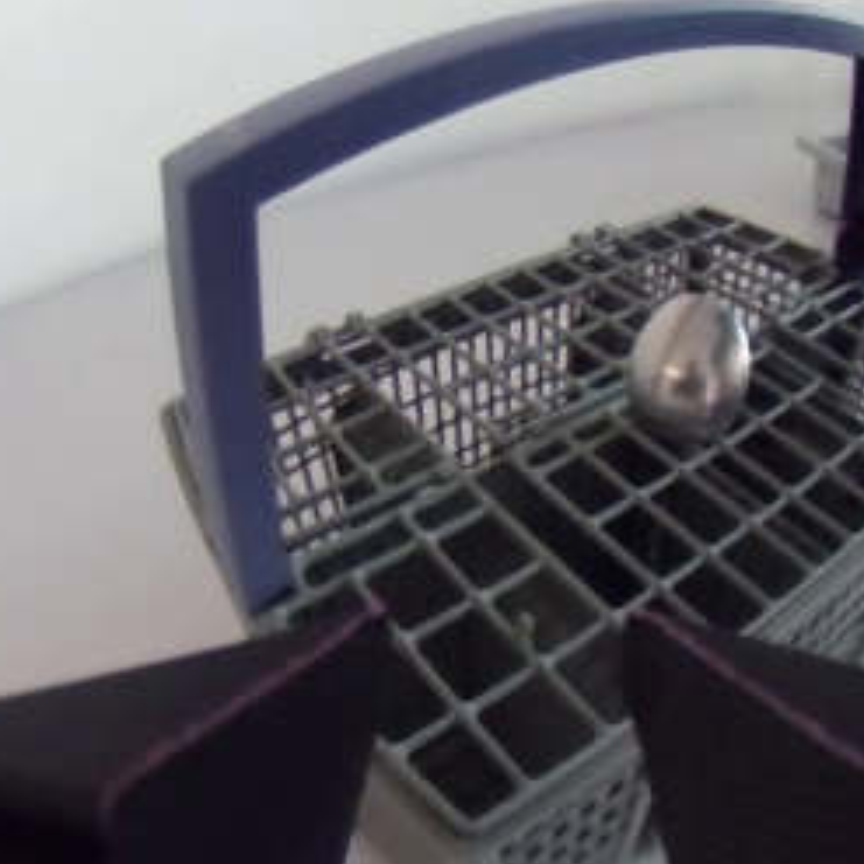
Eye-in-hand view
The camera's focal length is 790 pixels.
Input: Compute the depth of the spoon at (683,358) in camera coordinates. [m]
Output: 0.181 meters
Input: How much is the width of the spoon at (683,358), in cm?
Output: 2.9 centimeters
